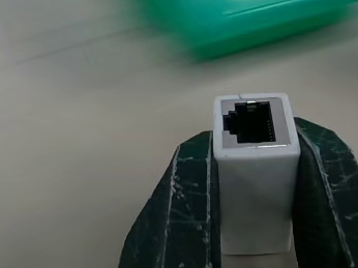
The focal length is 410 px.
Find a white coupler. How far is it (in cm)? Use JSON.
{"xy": [255, 178], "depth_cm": 8.3}
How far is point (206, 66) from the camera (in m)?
0.171
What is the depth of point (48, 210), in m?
0.101
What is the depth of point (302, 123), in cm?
8.9
